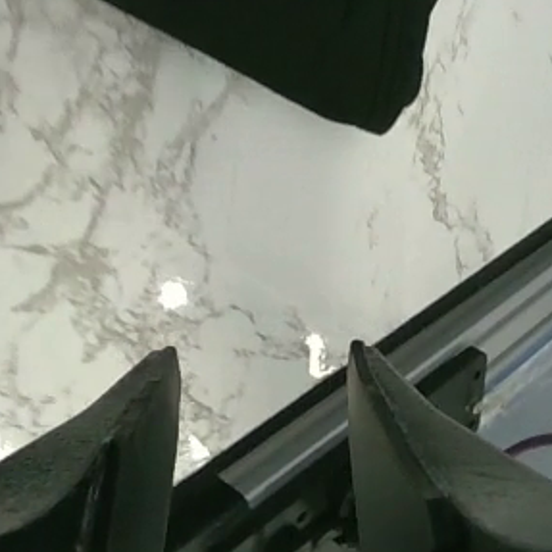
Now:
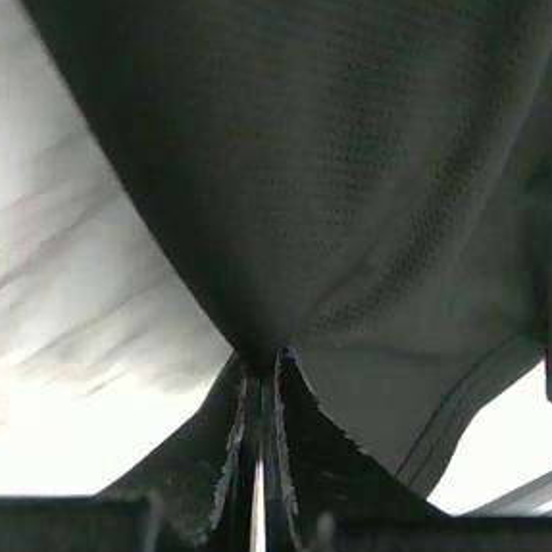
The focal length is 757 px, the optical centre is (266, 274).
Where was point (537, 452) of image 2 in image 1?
[412, 275]
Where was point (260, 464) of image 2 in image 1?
on the gripper
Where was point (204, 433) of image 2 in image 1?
on the gripper
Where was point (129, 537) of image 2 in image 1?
on the gripper
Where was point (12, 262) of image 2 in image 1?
out of view
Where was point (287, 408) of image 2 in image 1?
on the gripper
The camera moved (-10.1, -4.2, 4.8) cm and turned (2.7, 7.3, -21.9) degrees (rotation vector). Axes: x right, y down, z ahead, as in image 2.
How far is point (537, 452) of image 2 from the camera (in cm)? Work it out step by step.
In image 1: (412, 275)
Lens distortion: small
With the camera's turn undone = (412, 275) rotated by (-2.7, -7.3, 21.9) degrees = (299, 345)
Disparity in x = 299 - 537 = -238 px
Pixels from centre = 299 - 266 = 33 px
Depth = (focal length · move right - pixels from centre · move ahead) / disparity = (757 · (-10.1) - 33 · 4.8) / (-238) = (-7645.7 - 158.4) / (-238) = -7804.1 / (-238) = 32.8 cm
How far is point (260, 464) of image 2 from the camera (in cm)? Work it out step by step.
In image 1: it moves with the camera, so can't triangulate
Depth by eye ≈ 9.7 cm
